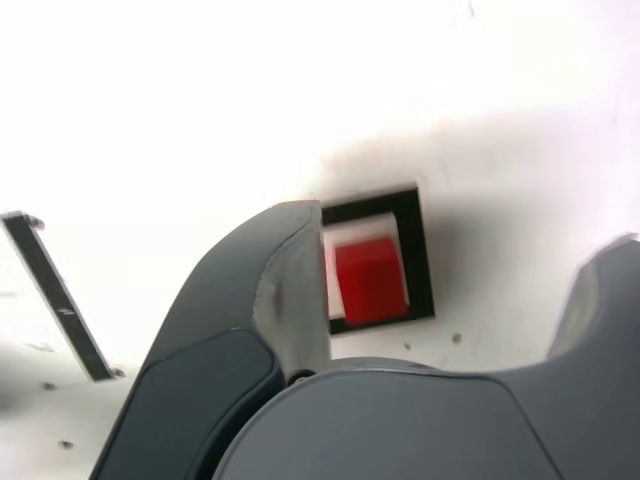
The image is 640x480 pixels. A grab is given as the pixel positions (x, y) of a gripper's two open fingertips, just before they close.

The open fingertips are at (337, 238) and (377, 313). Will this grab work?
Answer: Yes

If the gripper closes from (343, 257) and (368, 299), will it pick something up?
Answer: No

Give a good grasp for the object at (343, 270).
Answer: [[323, 282], [413, 265]]

